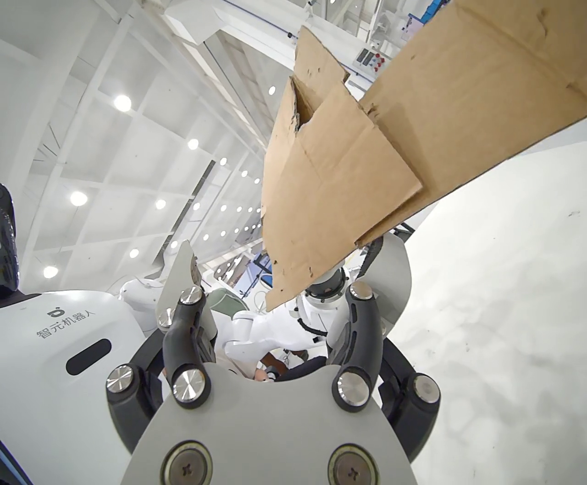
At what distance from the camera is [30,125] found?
2158 mm

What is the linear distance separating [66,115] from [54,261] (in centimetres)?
242.3

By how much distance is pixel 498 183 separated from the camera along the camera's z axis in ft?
1.337

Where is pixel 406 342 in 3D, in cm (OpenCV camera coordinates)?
(24.2, 19.0, 38.8)

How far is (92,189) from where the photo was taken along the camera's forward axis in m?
3.519

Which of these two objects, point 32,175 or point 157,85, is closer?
point 32,175

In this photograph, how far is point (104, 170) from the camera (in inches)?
137.67

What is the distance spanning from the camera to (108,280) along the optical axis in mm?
4916

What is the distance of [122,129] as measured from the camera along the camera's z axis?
333.3 centimetres

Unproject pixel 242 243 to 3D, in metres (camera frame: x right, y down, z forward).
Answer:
(-1.081, 0.168, 7.095)

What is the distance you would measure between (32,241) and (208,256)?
4252mm

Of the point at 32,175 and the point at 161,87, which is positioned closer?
the point at 32,175

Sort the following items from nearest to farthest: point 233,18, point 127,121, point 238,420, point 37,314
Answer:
point 238,420
point 37,314
point 233,18
point 127,121

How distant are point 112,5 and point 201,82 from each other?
173.0 centimetres

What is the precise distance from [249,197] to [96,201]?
4084mm

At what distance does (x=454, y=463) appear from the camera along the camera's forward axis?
0.650 feet

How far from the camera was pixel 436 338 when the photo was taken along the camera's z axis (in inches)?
13.02

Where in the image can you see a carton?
(321, 183)
